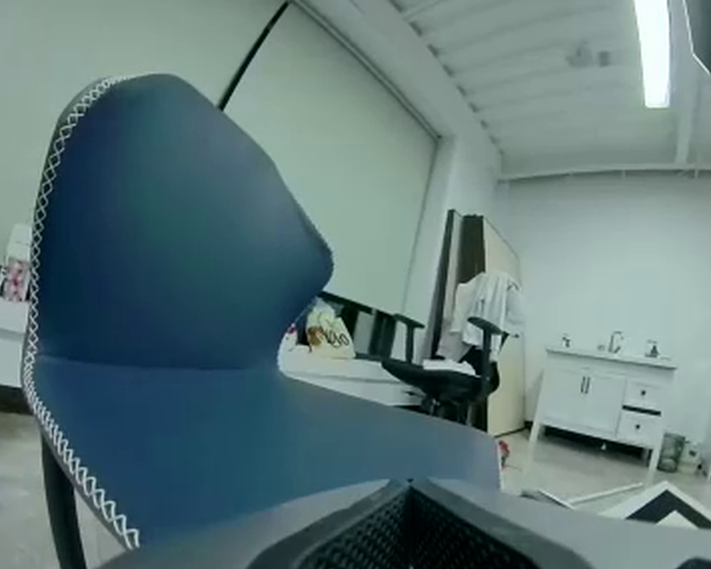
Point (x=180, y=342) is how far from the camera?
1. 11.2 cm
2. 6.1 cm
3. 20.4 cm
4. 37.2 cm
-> 4
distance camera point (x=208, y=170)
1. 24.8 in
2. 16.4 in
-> 2
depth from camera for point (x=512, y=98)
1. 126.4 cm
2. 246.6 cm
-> 2
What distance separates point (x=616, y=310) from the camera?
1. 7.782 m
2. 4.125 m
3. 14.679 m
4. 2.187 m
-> 4
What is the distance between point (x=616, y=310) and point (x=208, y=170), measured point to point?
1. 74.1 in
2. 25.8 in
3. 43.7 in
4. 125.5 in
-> 4
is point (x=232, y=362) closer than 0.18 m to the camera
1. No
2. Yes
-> 1
